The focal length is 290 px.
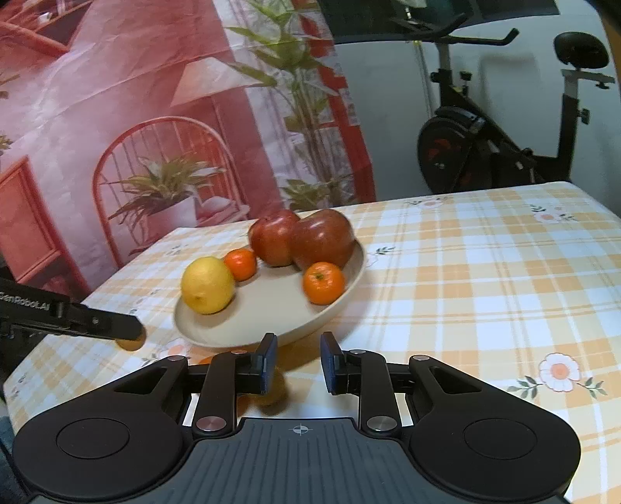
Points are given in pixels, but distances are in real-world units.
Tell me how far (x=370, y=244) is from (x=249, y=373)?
0.853ft

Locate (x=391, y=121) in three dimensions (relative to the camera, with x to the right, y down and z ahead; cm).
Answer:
(48.4, -77.9, 131.0)

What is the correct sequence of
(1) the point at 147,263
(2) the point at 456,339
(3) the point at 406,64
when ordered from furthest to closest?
(3) the point at 406,64 > (1) the point at 147,263 > (2) the point at 456,339

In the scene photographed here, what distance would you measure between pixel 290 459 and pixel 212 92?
34.04 inches

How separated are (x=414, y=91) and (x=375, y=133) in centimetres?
35.2

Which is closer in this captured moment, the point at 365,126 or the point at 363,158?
the point at 363,158

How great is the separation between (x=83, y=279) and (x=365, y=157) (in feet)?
3.313

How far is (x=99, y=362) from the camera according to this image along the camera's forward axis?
272 mm

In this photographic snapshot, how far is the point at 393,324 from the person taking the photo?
0.663 feet

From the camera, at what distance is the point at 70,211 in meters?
0.580

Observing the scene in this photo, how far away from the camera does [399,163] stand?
4.598ft

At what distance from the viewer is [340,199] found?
98.9cm

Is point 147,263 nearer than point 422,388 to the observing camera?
No

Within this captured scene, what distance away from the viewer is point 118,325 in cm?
16.9

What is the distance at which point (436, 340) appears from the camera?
175mm

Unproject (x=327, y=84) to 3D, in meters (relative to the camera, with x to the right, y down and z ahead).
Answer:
(0.100, -0.636, 0.834)

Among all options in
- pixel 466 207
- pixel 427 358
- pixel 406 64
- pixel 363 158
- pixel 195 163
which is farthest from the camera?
pixel 406 64

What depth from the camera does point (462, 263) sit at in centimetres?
23.4

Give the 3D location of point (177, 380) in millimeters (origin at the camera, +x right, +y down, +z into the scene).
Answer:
(-35, 32, 76)

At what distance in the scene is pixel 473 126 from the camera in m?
0.879

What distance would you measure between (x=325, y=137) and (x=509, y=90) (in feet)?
2.984

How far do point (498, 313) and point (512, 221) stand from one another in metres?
0.163

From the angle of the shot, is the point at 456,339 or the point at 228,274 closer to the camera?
the point at 456,339
